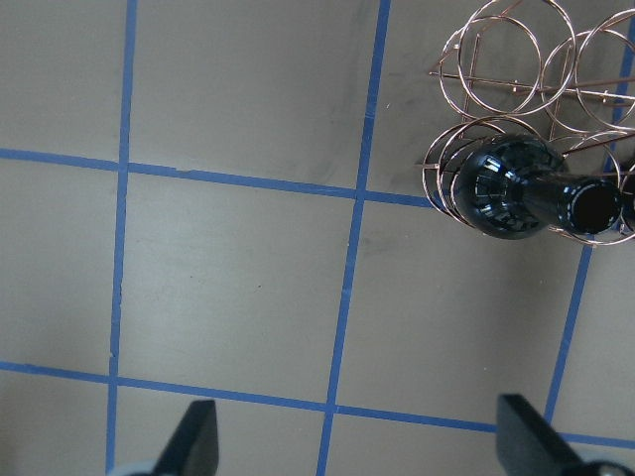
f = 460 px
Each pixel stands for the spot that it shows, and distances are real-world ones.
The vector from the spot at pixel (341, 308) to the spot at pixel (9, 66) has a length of 16.5 inches.
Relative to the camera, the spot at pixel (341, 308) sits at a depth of 19.3 inches.
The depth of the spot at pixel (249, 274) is 19.2 inches.
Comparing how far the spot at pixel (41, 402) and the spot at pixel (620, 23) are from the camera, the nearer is the spot at pixel (620, 23).
